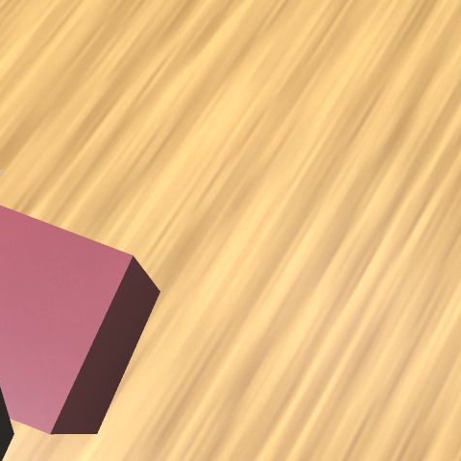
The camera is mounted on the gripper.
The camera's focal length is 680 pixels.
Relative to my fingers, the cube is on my left.
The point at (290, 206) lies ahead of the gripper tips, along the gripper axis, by 7 centimetres.
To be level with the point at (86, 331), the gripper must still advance 2 centimetres.
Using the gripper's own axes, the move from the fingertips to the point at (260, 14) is 1 centimetre to the left, 3 centimetres up and 11 centimetres forward.
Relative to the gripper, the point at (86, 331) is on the left.
